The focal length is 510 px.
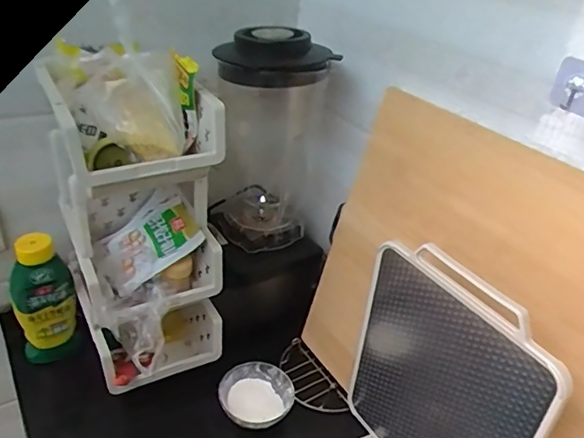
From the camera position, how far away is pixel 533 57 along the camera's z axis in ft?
2.034

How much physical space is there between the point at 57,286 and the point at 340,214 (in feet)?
1.576

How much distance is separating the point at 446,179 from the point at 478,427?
1.054 ft

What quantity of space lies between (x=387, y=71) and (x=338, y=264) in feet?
1.112

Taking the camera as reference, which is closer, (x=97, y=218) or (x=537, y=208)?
(x=537, y=208)

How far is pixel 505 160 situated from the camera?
0.630 metres

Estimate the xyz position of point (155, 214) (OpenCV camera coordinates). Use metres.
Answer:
(-0.224, -0.007, 0.845)

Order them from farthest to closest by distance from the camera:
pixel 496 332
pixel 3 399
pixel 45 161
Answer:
1. pixel 3 399
2. pixel 45 161
3. pixel 496 332

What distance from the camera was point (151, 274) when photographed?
0.789 m

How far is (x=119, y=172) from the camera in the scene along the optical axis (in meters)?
0.616

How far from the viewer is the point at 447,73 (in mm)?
759

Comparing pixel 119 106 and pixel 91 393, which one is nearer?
pixel 119 106

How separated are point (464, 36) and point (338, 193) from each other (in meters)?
0.418

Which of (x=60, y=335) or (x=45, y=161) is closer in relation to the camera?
(x=45, y=161)

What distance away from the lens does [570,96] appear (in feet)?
1.928

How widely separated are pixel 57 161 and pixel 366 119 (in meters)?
0.523

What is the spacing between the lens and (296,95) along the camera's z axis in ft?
2.810

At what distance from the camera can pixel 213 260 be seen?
2.618ft

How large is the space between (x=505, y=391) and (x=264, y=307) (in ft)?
1.582

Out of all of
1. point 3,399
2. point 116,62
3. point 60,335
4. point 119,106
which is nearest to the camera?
point 116,62

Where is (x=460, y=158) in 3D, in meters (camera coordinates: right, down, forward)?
(0.222, -0.080, 0.680)

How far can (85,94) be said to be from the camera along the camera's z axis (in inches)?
27.84

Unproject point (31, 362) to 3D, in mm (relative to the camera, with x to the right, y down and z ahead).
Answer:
(-453, 249, 896)
